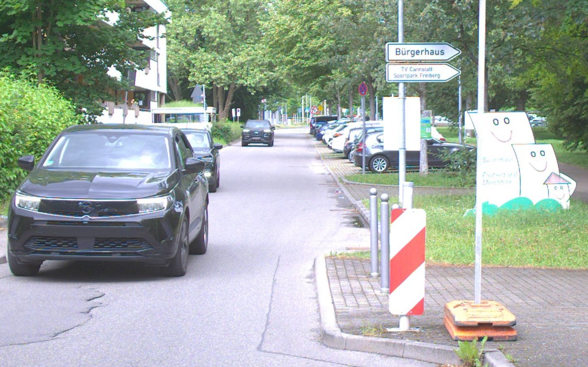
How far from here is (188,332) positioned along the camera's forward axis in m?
11.0

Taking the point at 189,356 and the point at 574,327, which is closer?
the point at 189,356

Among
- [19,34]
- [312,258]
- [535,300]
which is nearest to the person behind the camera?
[535,300]

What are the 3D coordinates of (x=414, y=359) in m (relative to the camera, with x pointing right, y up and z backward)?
(0.81, -1.17, -9.50)

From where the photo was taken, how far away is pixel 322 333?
10.9 metres

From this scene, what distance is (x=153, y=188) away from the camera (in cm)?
1472

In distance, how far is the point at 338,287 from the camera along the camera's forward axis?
45.9 ft

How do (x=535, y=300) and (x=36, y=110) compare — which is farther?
(x=36, y=110)

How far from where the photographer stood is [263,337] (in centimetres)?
1060

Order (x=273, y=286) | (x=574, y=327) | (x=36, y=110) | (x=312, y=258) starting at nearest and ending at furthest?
(x=574, y=327), (x=273, y=286), (x=312, y=258), (x=36, y=110)

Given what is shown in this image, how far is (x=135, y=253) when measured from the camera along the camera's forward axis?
1468 centimetres

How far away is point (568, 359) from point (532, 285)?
5.28 metres

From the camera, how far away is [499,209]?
23.3 m

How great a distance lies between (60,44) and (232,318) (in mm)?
22498

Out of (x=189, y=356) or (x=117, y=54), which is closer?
(x=189, y=356)

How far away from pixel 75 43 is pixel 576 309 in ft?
74.0

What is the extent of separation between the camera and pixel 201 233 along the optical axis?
15.5 meters

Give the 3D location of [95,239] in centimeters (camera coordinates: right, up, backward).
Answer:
(-204, -57, -1462)

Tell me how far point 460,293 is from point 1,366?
5.25 meters

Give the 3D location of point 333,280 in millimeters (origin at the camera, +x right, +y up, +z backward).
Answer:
(414, -992, -14654)

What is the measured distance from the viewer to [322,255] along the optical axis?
700 inches

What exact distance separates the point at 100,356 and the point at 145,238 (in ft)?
16.4

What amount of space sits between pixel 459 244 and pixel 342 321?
733cm
